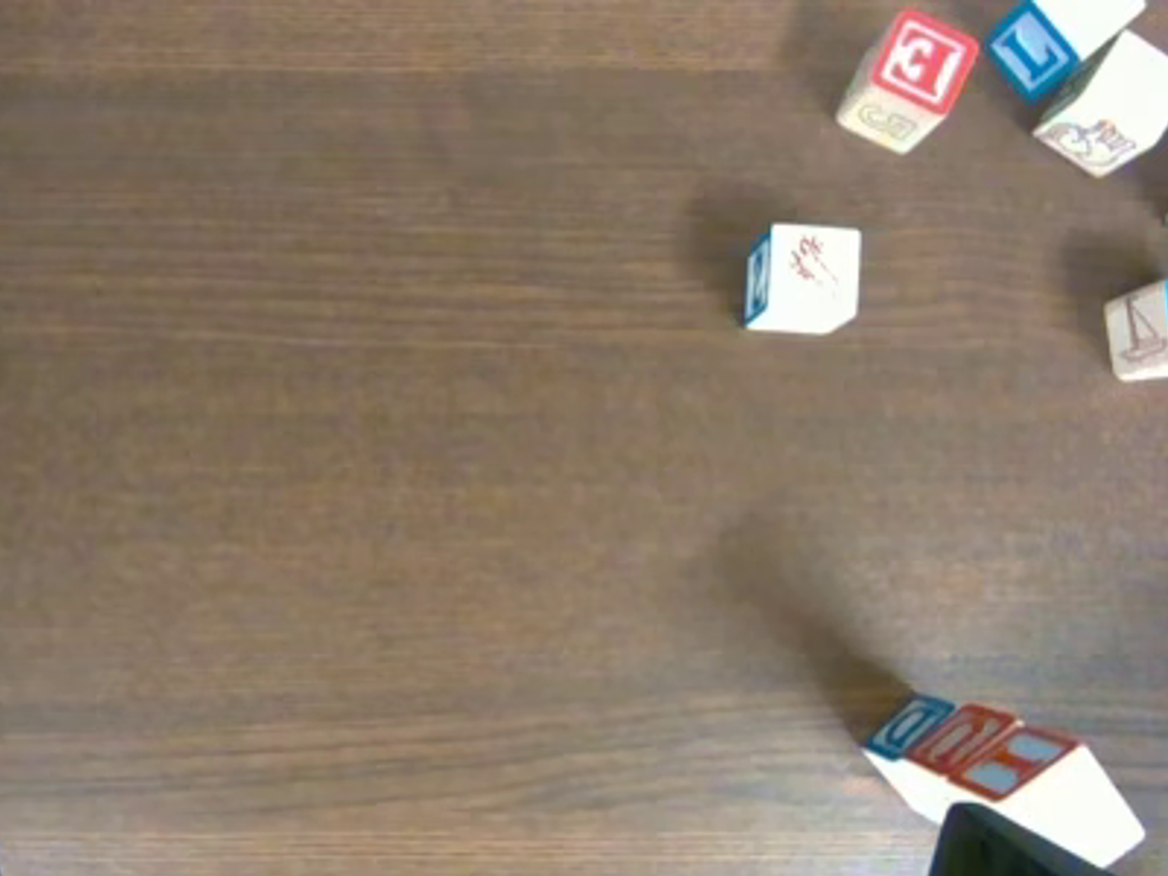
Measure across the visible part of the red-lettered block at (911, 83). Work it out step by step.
Actual size ≈ 3.4 cm
Edges: (864, 59), (953, 104)
Apparent size = √((953 - 864)² + (104 - 59)²) = 100 px
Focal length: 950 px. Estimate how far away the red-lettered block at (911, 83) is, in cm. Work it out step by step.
Distance = focal length · actual size / apparent size = 950 · 3.4 / 100 = 32.3 cm
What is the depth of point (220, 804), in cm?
34.2
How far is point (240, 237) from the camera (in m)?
0.350
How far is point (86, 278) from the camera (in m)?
0.348
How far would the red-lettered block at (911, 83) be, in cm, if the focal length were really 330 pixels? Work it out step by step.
Distance = focal length · actual size / apparent size = 330 · 3.4 / 100 = 11.2 cm
